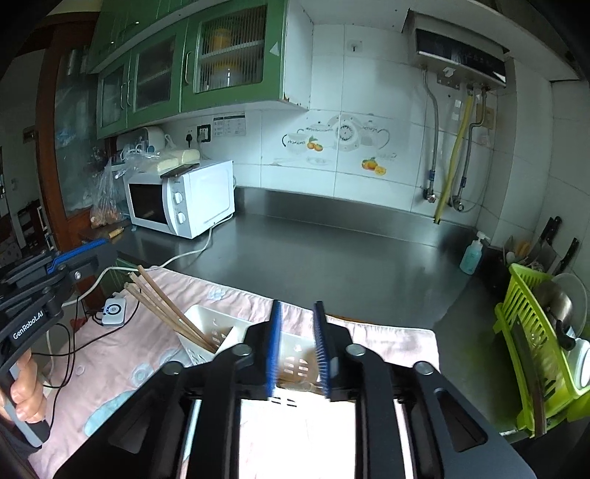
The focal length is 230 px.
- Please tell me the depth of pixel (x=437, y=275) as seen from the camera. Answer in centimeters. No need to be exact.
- 67 cm
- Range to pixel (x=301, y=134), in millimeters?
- 836 mm
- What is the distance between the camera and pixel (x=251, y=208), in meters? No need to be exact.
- 1.04 m
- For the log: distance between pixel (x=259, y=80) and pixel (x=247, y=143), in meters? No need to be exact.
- 0.42 m
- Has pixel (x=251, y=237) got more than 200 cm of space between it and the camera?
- No
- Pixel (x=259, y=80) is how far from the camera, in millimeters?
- 510 mm
